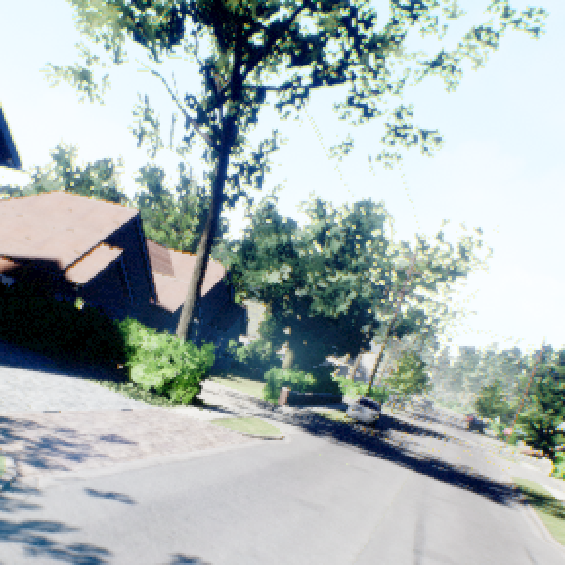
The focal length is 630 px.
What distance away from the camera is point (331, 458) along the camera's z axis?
21.5 metres

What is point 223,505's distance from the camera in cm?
1115

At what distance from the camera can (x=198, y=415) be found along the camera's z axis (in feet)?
68.4

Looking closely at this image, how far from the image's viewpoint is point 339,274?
139ft

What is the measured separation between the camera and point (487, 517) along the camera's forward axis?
64.8 feet

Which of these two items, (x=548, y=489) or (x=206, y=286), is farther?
(x=206, y=286)

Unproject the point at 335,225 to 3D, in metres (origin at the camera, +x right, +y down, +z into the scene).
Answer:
(3.40, -3.60, 46.10)

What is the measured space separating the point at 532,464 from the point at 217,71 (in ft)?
142

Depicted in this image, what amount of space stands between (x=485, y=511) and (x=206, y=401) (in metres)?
11.6

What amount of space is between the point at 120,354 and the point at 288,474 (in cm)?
1011

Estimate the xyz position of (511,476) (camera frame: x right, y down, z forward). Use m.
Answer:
(12.62, 10.99, 35.63)

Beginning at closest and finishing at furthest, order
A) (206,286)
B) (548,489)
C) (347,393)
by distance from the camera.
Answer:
(548,489)
(206,286)
(347,393)

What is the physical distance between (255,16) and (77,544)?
764 inches

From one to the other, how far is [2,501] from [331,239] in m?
40.3

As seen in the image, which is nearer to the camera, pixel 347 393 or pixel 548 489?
pixel 548 489

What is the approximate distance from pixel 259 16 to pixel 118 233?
14364 millimetres

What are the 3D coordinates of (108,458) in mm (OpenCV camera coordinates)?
(-3458, 3489, 11711)

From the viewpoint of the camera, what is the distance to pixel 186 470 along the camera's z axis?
12.9 meters

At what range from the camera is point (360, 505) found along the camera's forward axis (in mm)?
15199

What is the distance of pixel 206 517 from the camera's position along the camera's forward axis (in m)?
10.1

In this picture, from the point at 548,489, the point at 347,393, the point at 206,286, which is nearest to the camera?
the point at 548,489

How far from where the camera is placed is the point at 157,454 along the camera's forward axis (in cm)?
1338
